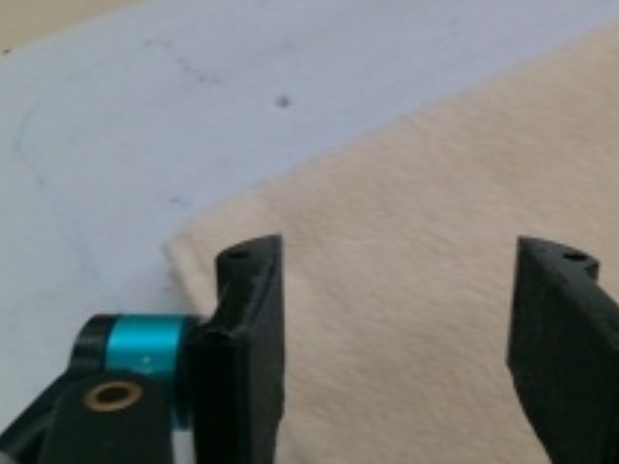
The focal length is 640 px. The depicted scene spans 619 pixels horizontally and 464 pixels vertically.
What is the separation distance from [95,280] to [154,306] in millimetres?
22

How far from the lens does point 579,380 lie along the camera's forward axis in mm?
78

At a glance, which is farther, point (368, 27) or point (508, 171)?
point (368, 27)

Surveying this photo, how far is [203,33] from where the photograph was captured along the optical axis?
27.4 cm

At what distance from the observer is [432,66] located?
254 millimetres

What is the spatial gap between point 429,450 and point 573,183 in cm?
9.4

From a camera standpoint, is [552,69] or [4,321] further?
[552,69]

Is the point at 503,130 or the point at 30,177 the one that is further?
the point at 30,177

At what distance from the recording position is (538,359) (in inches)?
3.59

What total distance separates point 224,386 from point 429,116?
0.153 m

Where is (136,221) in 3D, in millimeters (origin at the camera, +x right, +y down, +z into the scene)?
(-57, -3, 215)

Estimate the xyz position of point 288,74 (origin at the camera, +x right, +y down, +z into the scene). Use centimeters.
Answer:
(-0.8, -6.2, 25.6)

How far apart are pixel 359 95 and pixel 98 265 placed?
0.376 feet

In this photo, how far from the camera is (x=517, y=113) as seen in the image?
207 millimetres

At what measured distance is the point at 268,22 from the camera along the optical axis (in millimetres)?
277

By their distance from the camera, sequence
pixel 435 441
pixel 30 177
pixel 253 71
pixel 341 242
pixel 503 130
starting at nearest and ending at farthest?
pixel 435 441 → pixel 341 242 → pixel 503 130 → pixel 30 177 → pixel 253 71

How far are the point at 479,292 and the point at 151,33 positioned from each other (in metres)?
0.184

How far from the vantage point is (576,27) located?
0.264 metres

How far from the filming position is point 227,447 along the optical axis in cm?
7.4

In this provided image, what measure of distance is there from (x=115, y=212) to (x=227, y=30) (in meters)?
0.102

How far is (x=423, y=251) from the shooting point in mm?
180

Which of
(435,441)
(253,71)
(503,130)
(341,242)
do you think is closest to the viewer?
(435,441)

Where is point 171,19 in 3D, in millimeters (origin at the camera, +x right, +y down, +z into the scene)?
(-59, -92, 282)
